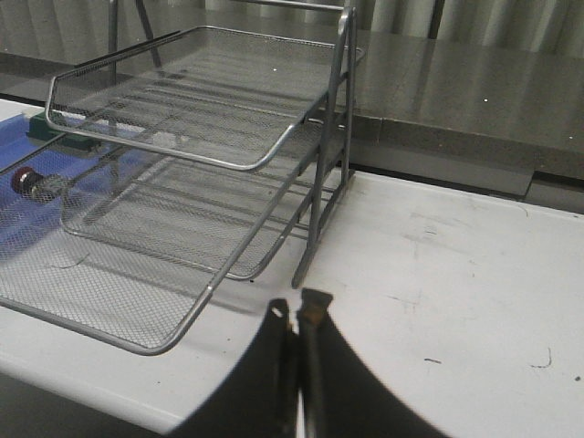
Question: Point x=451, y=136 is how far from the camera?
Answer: Roughly 65.0 cm.

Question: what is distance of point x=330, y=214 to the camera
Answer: Point x=330, y=214 sits about 61.6 cm away.

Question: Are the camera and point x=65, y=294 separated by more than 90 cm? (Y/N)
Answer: N

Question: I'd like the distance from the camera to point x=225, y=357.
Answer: Depth: 40.8 cm.

